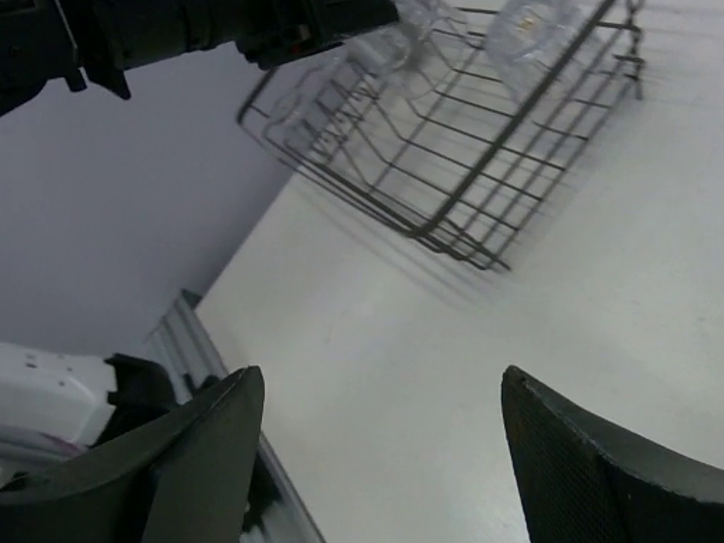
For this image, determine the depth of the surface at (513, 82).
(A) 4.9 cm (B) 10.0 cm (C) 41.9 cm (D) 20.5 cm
C
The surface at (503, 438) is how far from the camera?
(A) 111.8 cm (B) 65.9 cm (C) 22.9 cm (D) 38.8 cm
D
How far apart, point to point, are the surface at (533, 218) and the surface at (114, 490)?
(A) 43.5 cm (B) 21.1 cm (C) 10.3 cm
A
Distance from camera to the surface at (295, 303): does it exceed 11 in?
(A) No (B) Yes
B
